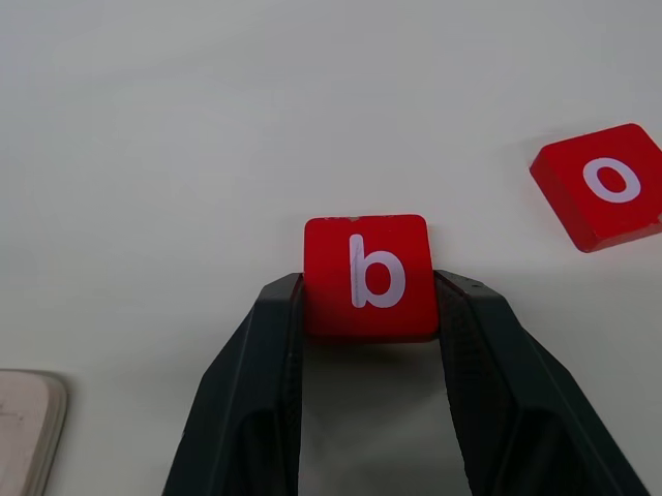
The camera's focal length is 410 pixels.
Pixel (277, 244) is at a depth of 12.0 centimetres.
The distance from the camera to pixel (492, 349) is 6.5 centimetres.
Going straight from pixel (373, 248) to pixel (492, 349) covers 4.0 centimetres.
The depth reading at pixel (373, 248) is 9.8 centimetres.
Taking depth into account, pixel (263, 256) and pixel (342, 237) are 2.9 centimetres apart.
